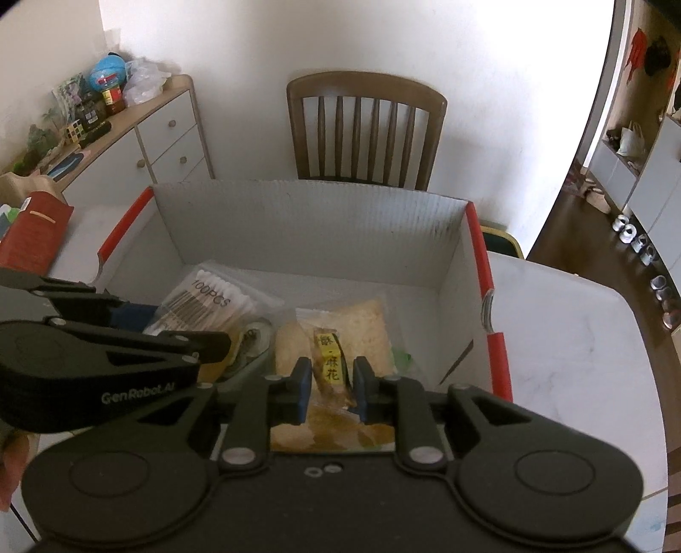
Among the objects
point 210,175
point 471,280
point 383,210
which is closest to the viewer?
point 471,280

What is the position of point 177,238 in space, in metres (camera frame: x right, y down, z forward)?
(-0.157, -0.052, 0.286)

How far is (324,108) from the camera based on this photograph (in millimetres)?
831

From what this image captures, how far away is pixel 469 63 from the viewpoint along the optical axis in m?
0.647

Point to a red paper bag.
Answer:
[38,230]

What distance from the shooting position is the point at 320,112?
835 mm

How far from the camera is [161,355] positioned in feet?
0.337

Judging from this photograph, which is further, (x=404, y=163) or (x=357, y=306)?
(x=404, y=163)

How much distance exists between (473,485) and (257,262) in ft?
0.925

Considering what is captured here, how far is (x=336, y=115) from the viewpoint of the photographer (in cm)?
84.5

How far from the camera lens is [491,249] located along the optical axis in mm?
1045

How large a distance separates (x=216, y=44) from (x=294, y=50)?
0.813 ft

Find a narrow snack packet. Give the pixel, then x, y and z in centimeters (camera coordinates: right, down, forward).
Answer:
[330,366], at (-0.2, 3.2, 13.3)

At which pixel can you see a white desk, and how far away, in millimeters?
[575,340], 257 millimeters

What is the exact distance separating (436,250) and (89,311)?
254 millimetres

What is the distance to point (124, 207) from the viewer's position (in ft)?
1.311

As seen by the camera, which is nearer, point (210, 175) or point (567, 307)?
point (567, 307)

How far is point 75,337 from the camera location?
0.270ft

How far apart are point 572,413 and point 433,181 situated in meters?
0.914

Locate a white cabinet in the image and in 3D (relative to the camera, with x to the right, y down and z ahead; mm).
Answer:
(170,141), at (-488, -446, 777)

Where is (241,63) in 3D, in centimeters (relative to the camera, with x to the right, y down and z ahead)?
(-28.1, -68.3, 74.1)
